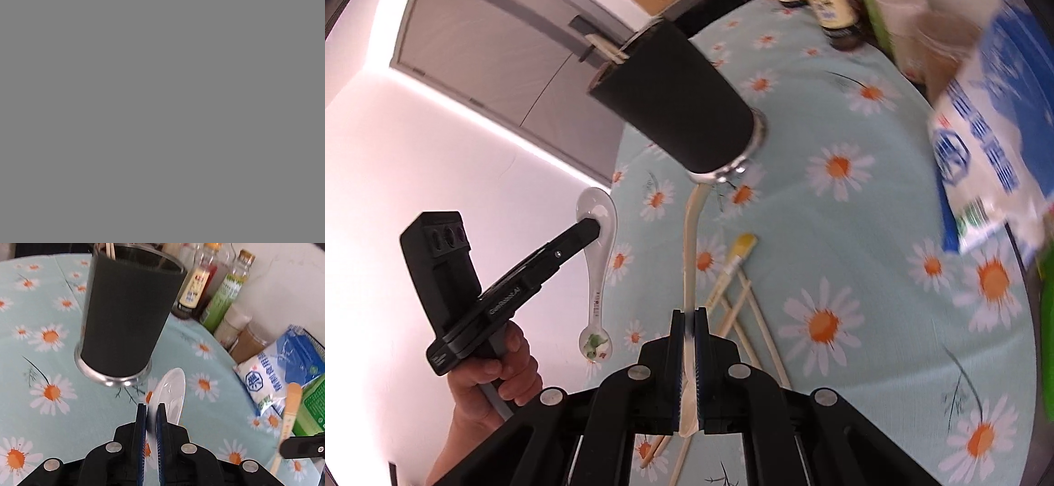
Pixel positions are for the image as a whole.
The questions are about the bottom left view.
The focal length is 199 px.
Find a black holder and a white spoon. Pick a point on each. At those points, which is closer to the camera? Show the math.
Black holder: pixel (129, 319), depth ≈ 20.0 cm
White spoon: pixel (172, 390), depth ≈ 14.9 cm
Compare the depths: 14.9 < 20.0
Closer to the camera: white spoon
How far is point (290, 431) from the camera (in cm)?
14.4
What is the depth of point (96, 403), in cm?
24.0
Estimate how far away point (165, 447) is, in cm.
8.3
